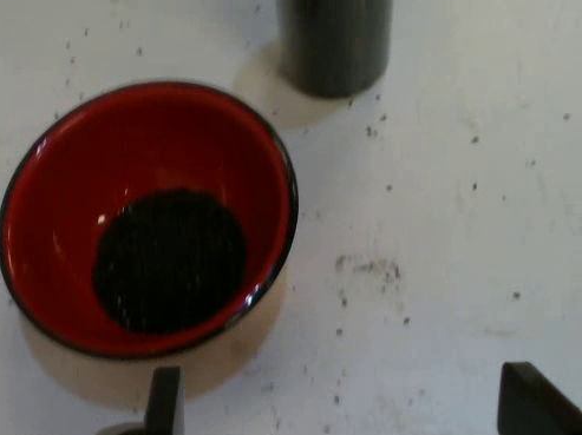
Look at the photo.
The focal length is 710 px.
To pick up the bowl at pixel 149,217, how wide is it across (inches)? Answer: Around 6.2in.
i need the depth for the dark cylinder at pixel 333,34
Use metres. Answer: Around 0.387m.
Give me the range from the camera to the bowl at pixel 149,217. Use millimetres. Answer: Around 423mm.
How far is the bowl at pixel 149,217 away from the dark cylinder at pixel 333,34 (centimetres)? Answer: Around 14.5cm.
